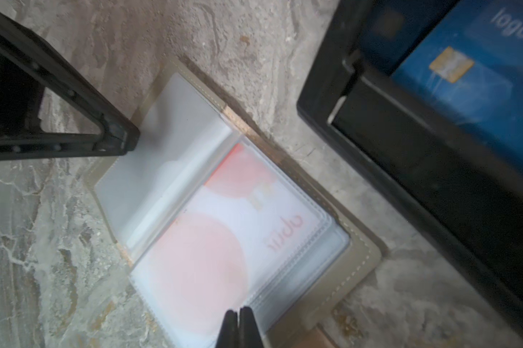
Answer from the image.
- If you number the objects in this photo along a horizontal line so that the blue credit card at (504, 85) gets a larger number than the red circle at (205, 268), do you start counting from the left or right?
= left
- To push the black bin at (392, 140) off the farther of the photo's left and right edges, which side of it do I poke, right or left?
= right
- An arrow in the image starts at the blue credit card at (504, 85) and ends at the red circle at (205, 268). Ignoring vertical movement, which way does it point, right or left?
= left
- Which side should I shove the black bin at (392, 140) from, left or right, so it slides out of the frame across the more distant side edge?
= right
